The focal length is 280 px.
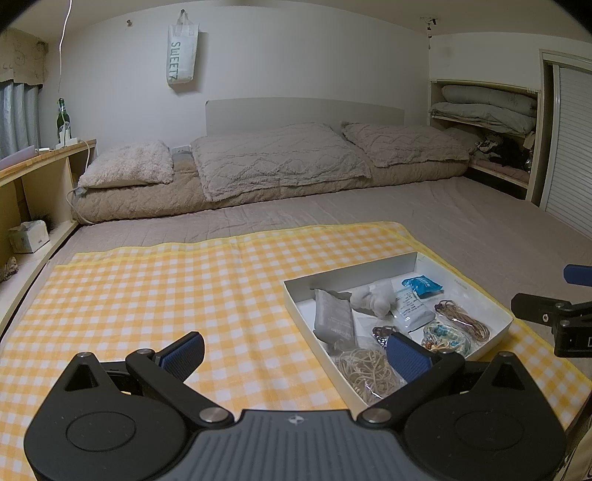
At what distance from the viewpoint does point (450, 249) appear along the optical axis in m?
0.683

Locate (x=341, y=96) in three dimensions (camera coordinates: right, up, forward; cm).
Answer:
(25.4, 95.3, 129.2)

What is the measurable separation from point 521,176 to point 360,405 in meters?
1.542

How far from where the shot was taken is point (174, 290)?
1.766 ft

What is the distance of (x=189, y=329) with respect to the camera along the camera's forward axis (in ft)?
1.453

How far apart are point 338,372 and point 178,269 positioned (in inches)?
17.63

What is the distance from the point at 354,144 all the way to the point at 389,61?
65.8 centimetres

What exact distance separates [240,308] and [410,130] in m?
1.400

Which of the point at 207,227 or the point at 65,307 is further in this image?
the point at 207,227

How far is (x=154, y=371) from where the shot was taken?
7.7 cm

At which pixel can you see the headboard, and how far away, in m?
(303, 111), 1.273 m

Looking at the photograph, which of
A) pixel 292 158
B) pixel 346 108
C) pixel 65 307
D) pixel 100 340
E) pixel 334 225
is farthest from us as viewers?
pixel 346 108

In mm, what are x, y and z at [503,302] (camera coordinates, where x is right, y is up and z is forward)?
(451, -71, 472)

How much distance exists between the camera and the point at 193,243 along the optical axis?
71.6 centimetres

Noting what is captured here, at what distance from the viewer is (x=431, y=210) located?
0.931 meters

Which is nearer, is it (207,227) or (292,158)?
(207,227)

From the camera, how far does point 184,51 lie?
0.839 metres

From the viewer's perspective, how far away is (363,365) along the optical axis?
13.55 inches
